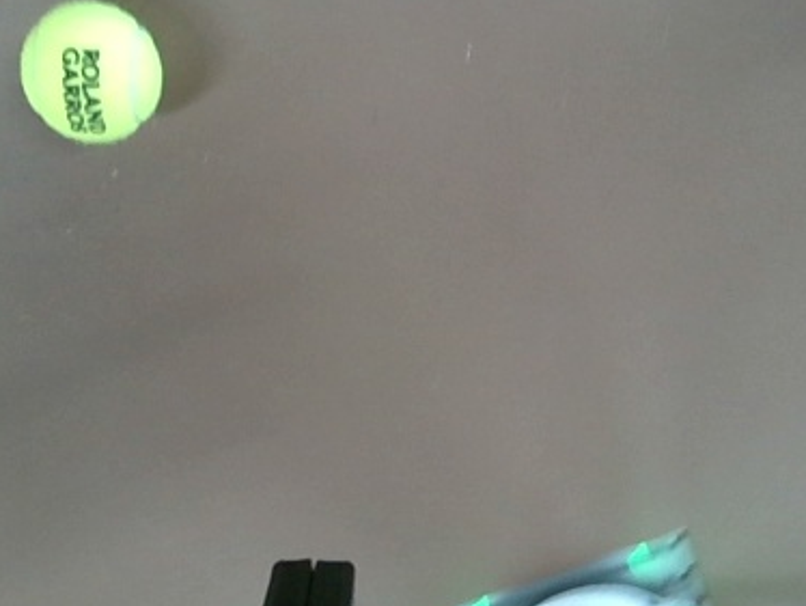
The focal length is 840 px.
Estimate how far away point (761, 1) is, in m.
0.455
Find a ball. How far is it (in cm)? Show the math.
Location: (91, 72)
Edge pixels: (43, 120), (142, 21)
Apparent size = sqrt((142 - 43)**2 + (120 - 21)**2) = 140 px
Actual size ~ 6.9 cm
Depth = focal length * actual size / apparent size = 840 * 6.9 / 140 = 41.4 cm
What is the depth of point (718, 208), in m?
0.511
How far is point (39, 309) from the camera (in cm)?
52.1
